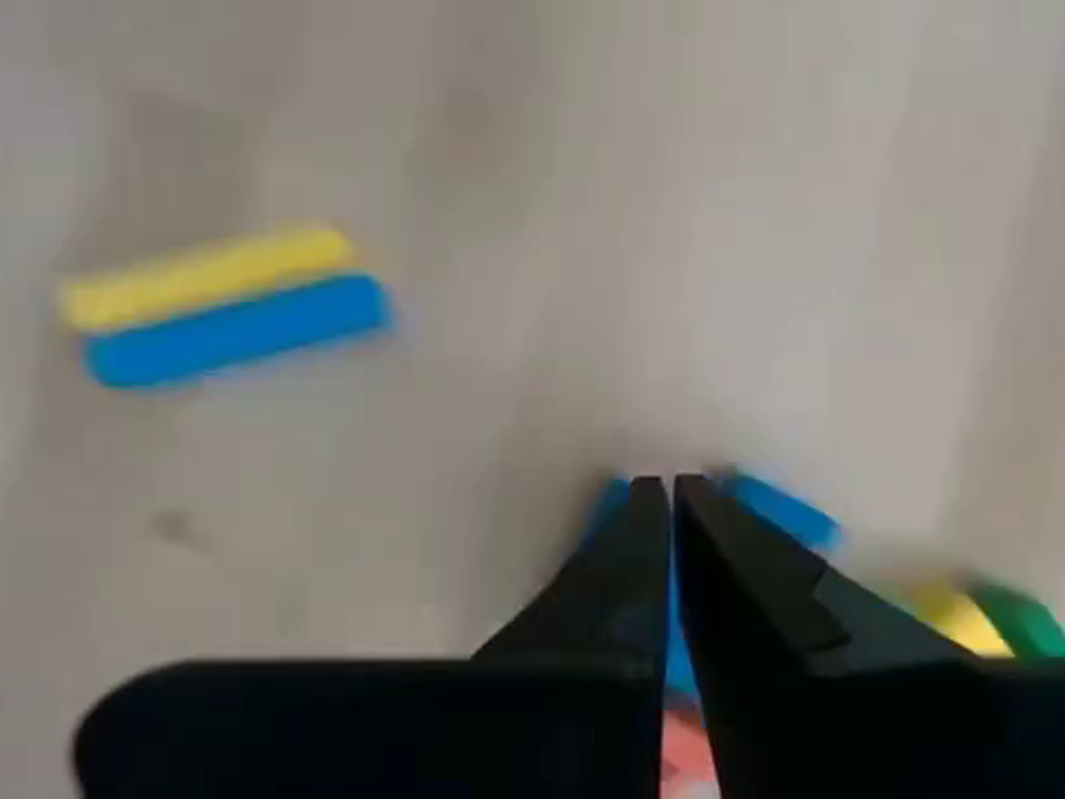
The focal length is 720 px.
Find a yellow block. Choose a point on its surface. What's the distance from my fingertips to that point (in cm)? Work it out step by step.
Where the fingertips would meet: at (658, 524), depth: about 10.9 cm
Yellow block: at (198, 278), depth: about 19.3 cm
Forward = object depth - fingertip depth = 19.3 - 10.9 = 8.4 cm
Right of the fingertips: about -11.6 cm
Down from the fingertips: about -5.2 cm
Total distance = sqrt(forward^2 + right^2 + down^2) = sqrt(8.4^2 + (-11.6)^2 + (-5.2)^2) = 15.2 cm
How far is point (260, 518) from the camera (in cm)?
21.7
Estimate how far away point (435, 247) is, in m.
0.221
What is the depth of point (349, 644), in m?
0.218
